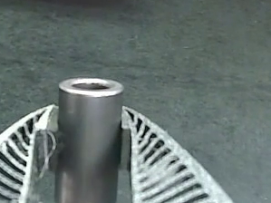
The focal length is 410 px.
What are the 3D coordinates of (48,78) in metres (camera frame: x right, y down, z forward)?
(-0.055, -0.014, 0.257)

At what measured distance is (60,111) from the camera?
0.124 m

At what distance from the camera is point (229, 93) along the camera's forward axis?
258 millimetres

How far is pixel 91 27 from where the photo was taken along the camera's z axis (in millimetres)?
282

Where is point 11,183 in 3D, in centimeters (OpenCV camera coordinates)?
(-2.9, 1.9, 9.7)

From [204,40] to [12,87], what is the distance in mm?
132

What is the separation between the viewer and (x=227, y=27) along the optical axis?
289 mm

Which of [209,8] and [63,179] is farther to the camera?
[209,8]

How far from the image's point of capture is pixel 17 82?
0.255 metres

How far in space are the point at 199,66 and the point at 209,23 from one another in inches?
1.59

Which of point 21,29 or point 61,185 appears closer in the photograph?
point 61,185

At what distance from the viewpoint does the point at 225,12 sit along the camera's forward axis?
296 mm

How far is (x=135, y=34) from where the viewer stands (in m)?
0.281

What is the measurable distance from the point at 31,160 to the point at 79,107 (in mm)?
21

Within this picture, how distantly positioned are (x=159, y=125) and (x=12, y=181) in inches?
5.92

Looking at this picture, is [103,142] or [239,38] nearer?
[103,142]

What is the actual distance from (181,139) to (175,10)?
0.105 meters

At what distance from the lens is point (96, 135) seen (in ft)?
0.398

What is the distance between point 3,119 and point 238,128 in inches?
5.44

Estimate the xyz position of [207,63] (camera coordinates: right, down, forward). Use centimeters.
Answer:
(4.8, -2.5, 27.0)

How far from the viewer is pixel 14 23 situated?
28.1cm
